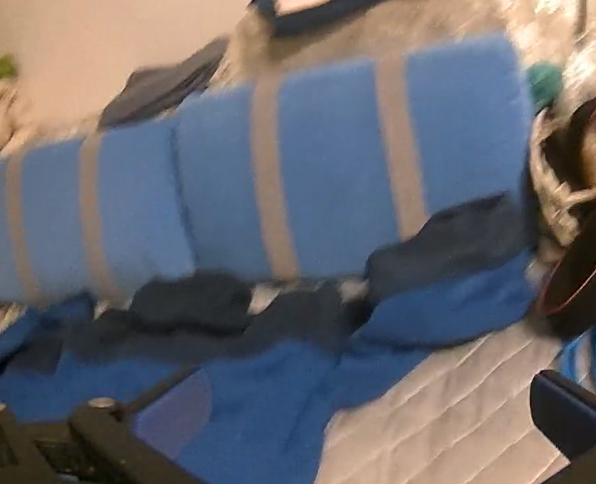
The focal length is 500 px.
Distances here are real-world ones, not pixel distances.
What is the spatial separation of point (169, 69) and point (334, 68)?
424mm

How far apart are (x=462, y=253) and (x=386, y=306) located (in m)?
0.11

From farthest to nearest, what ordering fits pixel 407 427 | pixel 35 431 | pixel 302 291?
1. pixel 302 291
2. pixel 407 427
3. pixel 35 431

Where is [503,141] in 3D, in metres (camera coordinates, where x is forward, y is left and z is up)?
(0.652, -0.285, 0.144)

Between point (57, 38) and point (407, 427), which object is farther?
point (57, 38)

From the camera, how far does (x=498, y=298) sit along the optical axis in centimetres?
55.3

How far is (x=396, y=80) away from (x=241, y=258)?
378mm

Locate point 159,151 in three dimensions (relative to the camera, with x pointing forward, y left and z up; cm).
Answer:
(85.8, 24.8, 15.8)

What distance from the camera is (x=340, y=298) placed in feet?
2.21

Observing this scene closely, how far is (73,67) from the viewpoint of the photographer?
3.842 ft

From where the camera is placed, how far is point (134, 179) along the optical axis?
859 millimetres

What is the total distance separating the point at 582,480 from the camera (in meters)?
0.06

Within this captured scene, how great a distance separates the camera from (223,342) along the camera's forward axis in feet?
2.25

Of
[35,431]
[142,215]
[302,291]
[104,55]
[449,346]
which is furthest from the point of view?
[104,55]

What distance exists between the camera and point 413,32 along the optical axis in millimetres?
766

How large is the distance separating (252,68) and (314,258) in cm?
36.9

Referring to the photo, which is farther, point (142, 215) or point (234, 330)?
point (142, 215)

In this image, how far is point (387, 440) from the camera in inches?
18.57

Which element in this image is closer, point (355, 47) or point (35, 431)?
point (35, 431)

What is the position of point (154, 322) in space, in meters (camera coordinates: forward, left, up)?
(0.749, 0.224, -0.123)

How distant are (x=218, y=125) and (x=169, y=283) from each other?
269 mm

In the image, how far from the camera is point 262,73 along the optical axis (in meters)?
0.87

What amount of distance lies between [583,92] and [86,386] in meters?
0.80
